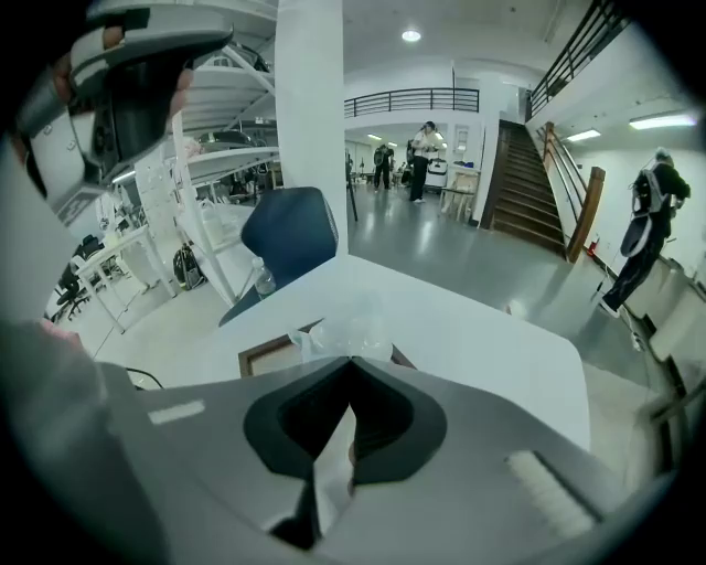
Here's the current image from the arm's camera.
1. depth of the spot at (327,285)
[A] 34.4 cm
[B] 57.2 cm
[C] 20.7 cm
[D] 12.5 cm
A
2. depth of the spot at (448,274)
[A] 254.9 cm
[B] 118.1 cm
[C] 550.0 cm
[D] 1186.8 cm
B
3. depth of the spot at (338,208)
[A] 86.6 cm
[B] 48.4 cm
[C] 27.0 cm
A
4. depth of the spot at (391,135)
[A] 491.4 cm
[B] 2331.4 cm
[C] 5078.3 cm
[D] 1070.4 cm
A
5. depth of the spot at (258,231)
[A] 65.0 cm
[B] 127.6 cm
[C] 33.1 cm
A
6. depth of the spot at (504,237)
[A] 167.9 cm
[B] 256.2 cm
A
